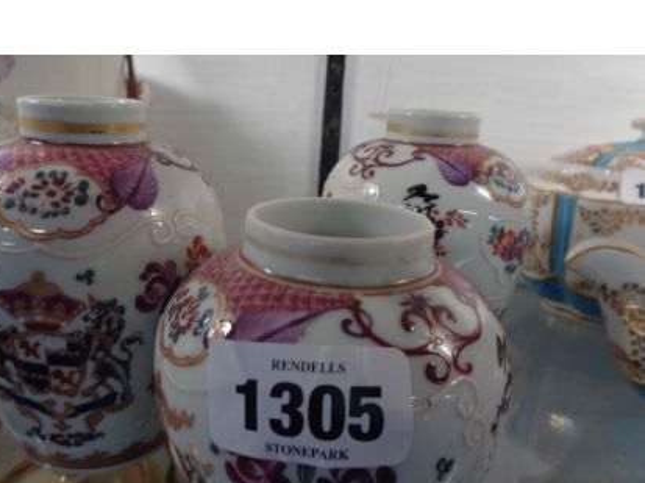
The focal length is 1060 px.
The distance between the lens and the white paper label at column 311, row 404 is 26.1 cm.
The jar neck at column 339, row 243 appears at a camera distance of 26.7 cm.
The camera sees the porcelain jar with floral decoration at column 74, row 272 at a depth of 30.7 cm.
As far as I can tell, pixel column 459, row 124 is 40.0 cm from the camera.
The distance from the camera to pixel column 633, row 300 is 42.1 cm.
The z-distance from the camera to pixel column 13, row 180 is 31.3 cm.
From the lens, pixel column 164, row 232 is about 31.9 cm away.
The distance separating the white paper label at column 311, row 404 and the jar neck at column 339, row 243 is roughly 4.1 cm.
